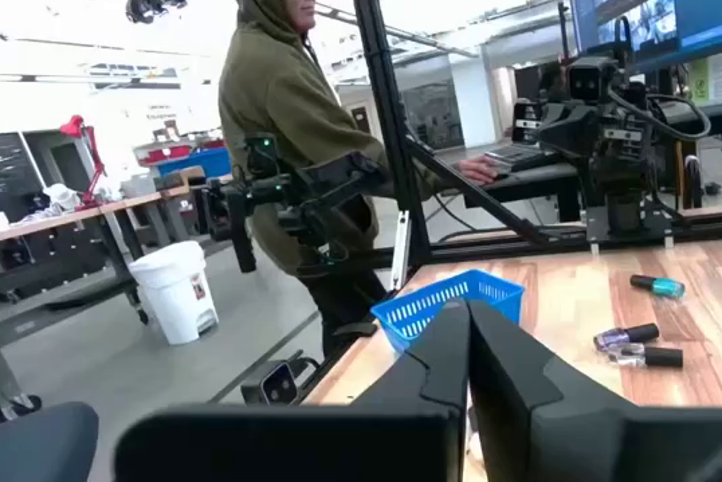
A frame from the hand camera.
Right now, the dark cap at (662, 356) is 364 mm from the gripper tips.
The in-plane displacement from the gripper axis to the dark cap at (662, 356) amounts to 206 mm to the right and 181 mm down.
